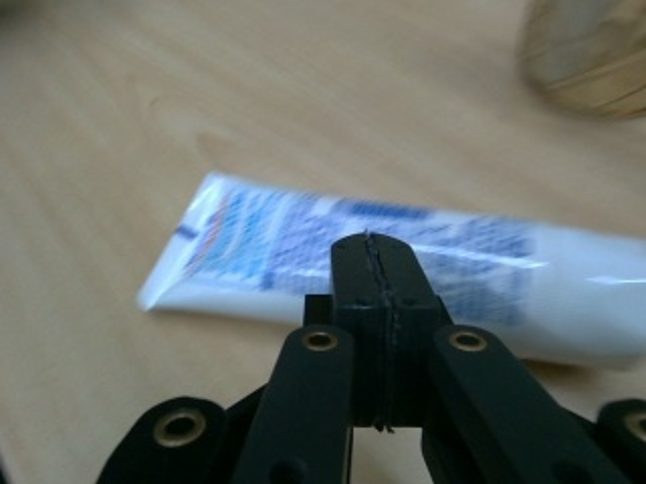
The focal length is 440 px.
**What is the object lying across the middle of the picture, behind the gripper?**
A squeezable tube

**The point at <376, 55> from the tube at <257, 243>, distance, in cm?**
13cm

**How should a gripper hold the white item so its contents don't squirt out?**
Gently, without squeezing hard

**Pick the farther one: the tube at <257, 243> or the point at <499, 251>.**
the tube at <257, 243>

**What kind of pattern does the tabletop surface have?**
Light wood grain

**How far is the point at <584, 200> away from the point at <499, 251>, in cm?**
7cm

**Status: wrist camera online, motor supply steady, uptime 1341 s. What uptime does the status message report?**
The reported uptime is 1341 s.

